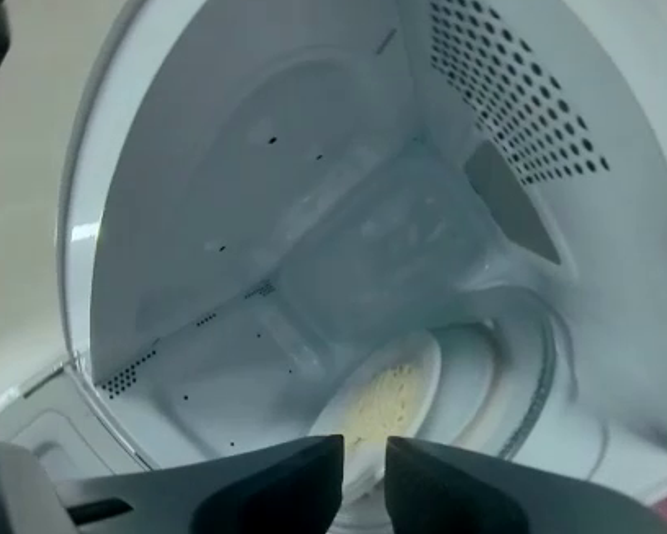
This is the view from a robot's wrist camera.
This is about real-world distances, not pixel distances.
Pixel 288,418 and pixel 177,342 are 152 mm apart.
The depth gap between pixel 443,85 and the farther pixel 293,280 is 268 mm.
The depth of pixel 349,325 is 341 mm.
